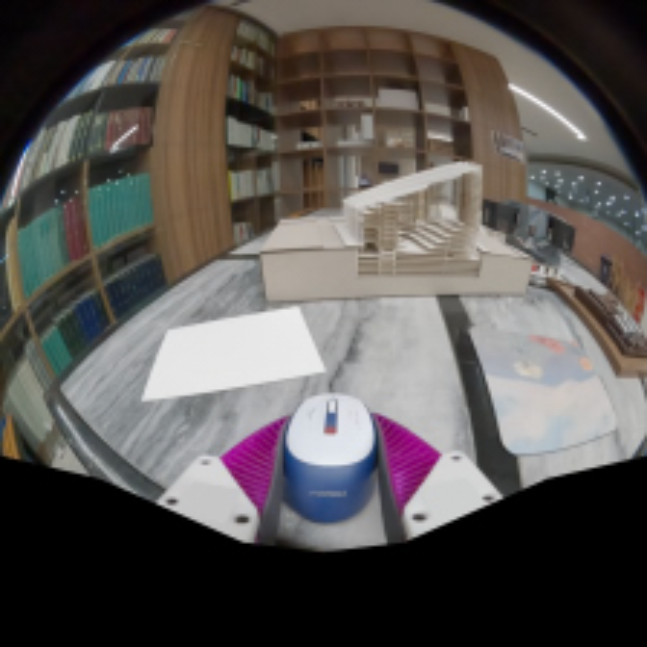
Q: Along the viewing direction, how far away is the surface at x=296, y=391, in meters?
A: 0.24 meters
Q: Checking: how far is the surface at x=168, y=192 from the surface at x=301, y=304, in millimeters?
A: 1340 millimeters
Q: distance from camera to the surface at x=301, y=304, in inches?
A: 15 inches
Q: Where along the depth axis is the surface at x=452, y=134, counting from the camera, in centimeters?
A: 230 centimeters
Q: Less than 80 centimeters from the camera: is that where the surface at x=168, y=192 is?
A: nope
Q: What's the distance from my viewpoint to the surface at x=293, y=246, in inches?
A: 14 inches
